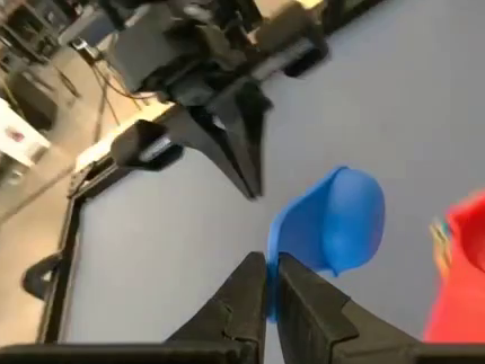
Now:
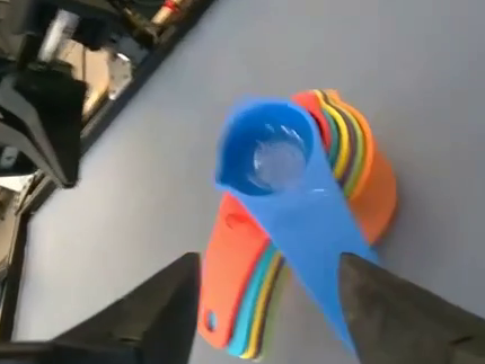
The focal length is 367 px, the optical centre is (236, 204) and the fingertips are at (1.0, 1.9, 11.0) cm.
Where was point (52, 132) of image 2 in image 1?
[253, 146]
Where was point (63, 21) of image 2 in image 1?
[301, 47]
